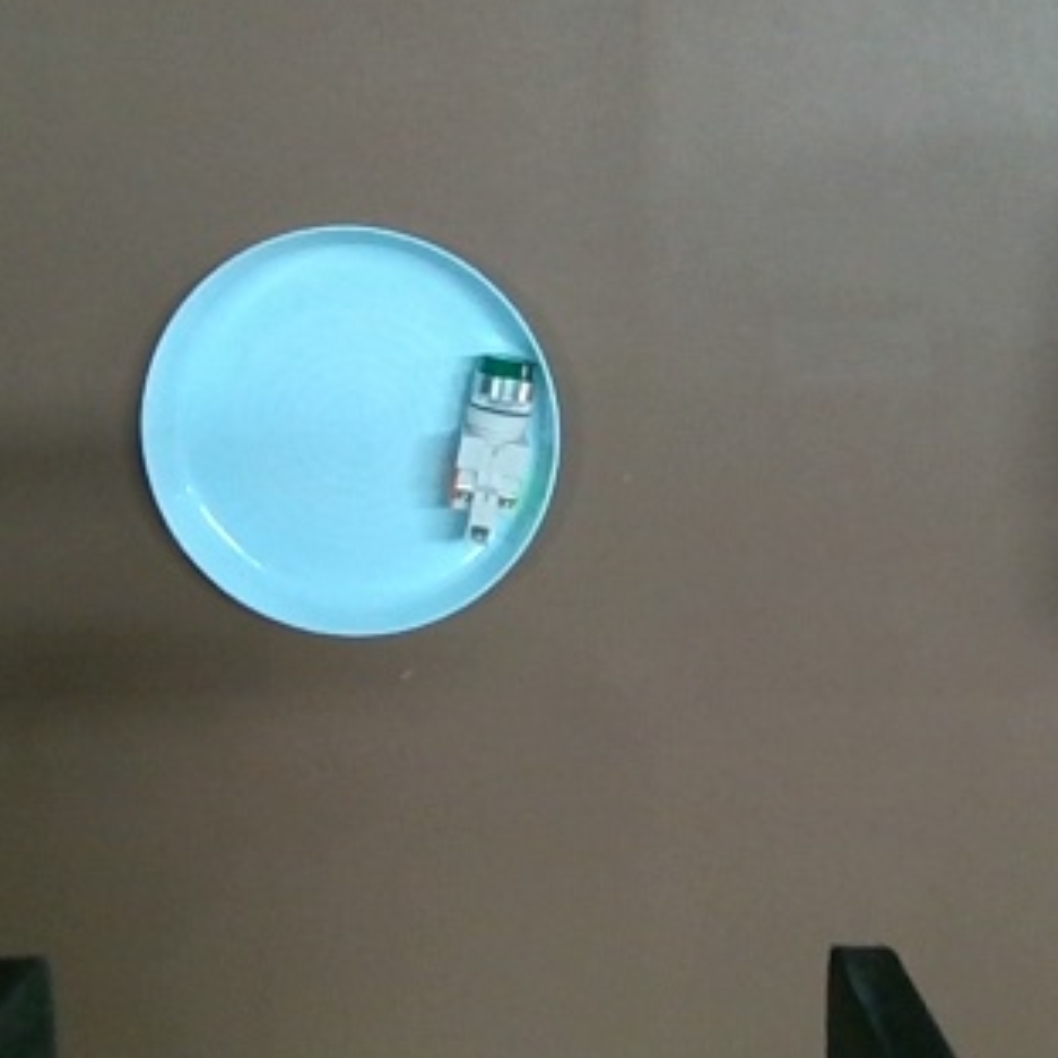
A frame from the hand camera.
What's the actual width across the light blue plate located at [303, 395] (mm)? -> 185 millimeters.
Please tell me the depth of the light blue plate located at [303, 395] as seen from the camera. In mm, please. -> 592 millimeters.
